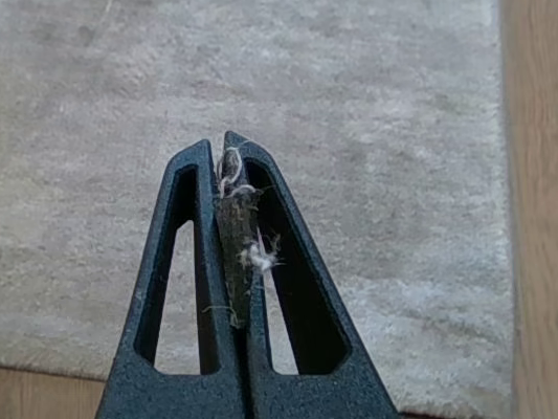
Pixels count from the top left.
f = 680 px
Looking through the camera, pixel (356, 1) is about eighty-five centimetres away.
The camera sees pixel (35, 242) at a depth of sixty-nine centimetres.
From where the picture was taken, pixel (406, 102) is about eighty-one centimetres away.
